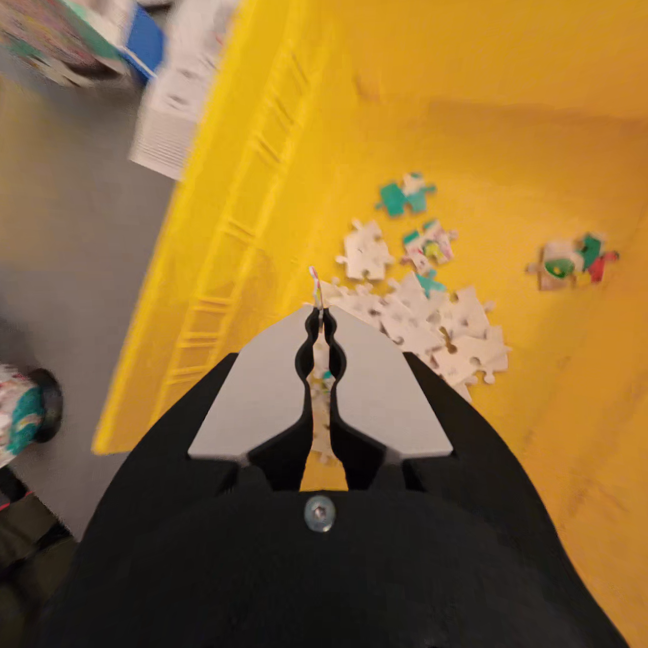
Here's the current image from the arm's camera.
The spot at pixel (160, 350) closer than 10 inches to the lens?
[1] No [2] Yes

[2]

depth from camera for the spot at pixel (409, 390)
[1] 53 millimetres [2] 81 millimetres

[2]

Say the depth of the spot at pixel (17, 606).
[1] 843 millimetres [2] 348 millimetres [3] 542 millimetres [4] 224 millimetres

[2]

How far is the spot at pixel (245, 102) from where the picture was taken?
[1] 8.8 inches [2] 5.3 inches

[2]

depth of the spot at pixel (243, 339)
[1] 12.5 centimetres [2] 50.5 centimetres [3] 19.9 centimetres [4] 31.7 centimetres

[3]

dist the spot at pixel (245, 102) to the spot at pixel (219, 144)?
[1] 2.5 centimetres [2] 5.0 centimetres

[1]

